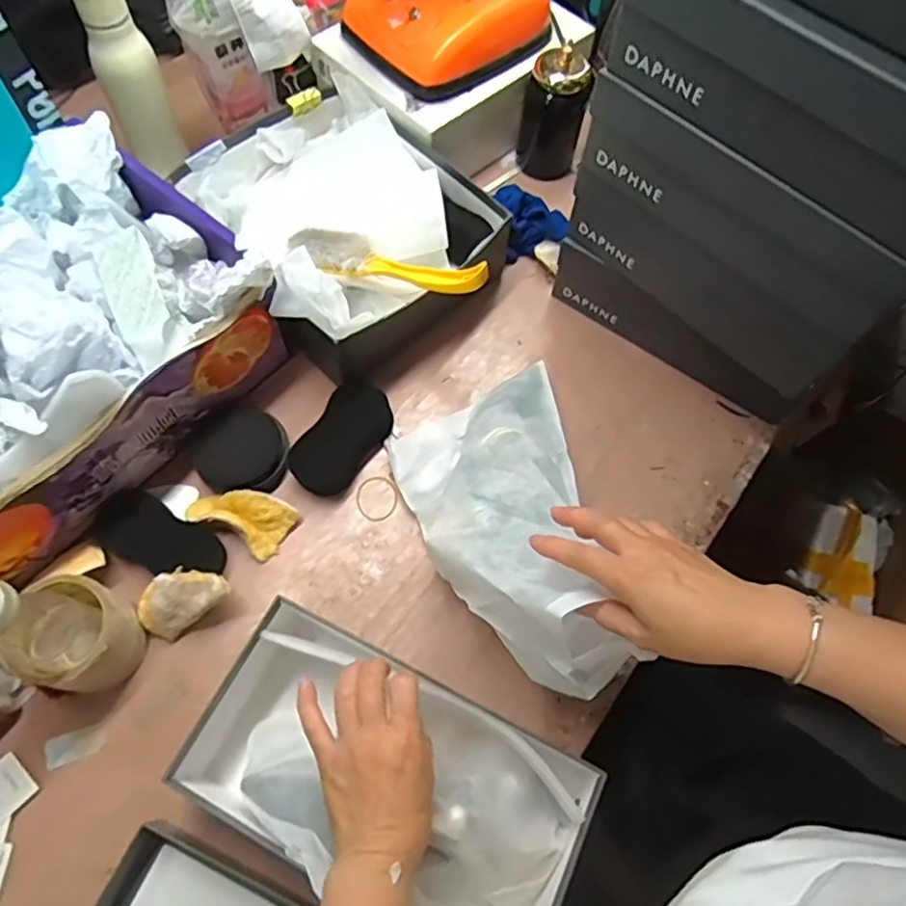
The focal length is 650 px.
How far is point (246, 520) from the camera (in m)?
0.624
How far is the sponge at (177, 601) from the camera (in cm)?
59.5
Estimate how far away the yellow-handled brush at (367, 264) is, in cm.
66.3
